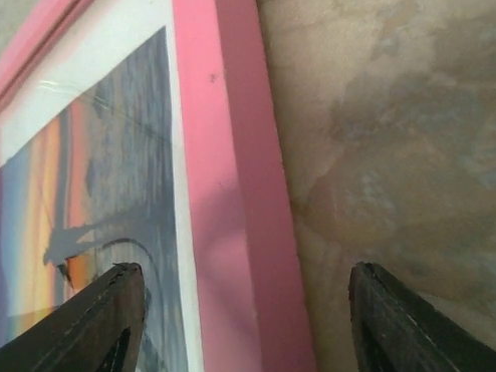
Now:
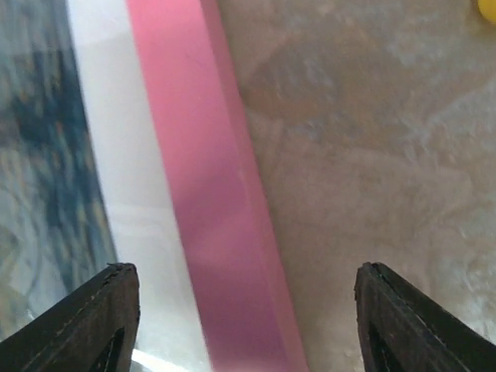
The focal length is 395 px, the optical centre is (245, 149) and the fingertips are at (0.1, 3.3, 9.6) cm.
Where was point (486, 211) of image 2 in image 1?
out of view
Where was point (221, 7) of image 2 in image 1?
[283, 119]
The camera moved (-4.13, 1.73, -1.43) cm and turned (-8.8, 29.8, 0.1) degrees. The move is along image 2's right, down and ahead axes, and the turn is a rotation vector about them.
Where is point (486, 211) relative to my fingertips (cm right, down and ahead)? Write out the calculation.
Match in image 1: out of view, so can't triangulate
Depth: about 10.4 cm
Right of the camera = (x - centre x) * depth / focal length = (486 - 245) * 10.4 / 395 = 6.3 cm
Down from the camera = (y - centre y) * depth / focal length = (211 - 149) * 10.4 / 395 = 1.6 cm
From the fingertips = (right, down, depth) - fingertips = (6.3, 1.6, 10.4) - (0.1, 3.3, 9.6) = (6.2, -1.7, 0.8) cm
If I closed now, would that point be between the fingertips? no
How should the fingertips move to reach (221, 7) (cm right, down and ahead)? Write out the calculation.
Match in image 1: (283, 119)
Lens distortion: small
Corrected for the turn = (283, 119) rotated by (8.8, -29.8, -0.1) degrees = (64, 50)
Shift in x = 64 - 221 = -157 px
Pixels from centre = 64 - 245 = -181 px
Depth = (focal length * move right - pixels from centre * move ahead) / shift = (395 * (-4.13) - (-181) * (-1.43)) / (-157) = (-1631.35 - 258.83) / (-157) = -1890.18 / (-157) = 12.0 cm
Right of the camera = (x - centre x) * depth / focal length = (221 - 245) * 12.0 / 395 = -0.7 cm
Down from the camera = (y - centre y) * depth / focal length = (7 - 149) * 12.0 / 395 = -4.3 cm
From the fingertips = (right, down, depth) - fingertips = (-0.7, -4.3, 12.0) - (0.1, 3.3, 9.6) = (-0.8, -7.6, 2.4) cm
If I closed now, would that point be between the fingertips? no
